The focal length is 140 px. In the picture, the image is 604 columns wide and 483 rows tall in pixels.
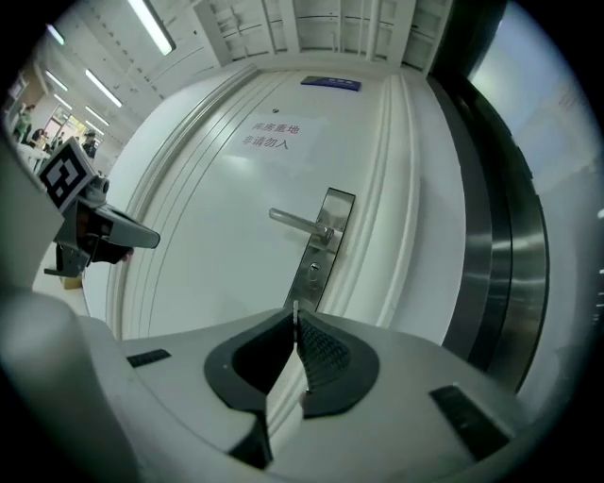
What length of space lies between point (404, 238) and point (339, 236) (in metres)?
0.139

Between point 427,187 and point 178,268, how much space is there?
747 mm

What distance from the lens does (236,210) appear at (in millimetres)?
369

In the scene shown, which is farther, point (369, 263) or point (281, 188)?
point (281, 188)

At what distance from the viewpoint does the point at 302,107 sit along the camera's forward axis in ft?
1.487

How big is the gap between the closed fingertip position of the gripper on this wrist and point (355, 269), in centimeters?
20.4

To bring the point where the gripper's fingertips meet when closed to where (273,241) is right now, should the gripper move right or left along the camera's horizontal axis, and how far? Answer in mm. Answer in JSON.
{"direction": "left", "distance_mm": 59}

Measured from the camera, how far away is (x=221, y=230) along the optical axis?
36.0cm

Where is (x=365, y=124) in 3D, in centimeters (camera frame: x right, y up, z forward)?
(23.2, 40.9, 40.1)

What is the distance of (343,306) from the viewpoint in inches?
10.14

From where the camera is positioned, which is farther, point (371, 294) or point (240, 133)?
point (240, 133)

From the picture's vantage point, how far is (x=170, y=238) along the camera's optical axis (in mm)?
377

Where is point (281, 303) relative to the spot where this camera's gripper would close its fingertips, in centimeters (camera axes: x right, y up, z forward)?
(-3.6, -9.1, 19.7)

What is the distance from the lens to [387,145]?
0.330 metres

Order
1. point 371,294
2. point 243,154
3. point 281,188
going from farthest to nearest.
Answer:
1. point 243,154
2. point 281,188
3. point 371,294

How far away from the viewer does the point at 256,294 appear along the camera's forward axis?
0.314 m

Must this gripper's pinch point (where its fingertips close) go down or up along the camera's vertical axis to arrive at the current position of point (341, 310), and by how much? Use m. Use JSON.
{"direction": "down", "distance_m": 0.087}

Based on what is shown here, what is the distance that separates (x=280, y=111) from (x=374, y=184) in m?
0.484

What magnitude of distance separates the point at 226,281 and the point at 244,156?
1.285 ft

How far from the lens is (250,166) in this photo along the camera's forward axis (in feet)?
1.313

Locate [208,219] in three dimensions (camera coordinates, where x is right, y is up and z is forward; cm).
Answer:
(-27.2, 6.0, 37.4)

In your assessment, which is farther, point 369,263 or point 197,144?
point 197,144

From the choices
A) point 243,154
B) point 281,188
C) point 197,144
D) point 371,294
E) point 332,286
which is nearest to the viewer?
point 371,294

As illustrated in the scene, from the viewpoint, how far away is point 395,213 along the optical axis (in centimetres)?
27.3

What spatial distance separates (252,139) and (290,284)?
497 mm

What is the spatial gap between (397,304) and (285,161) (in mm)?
462

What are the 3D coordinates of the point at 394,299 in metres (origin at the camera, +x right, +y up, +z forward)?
(0.177, -0.114, 0.231)
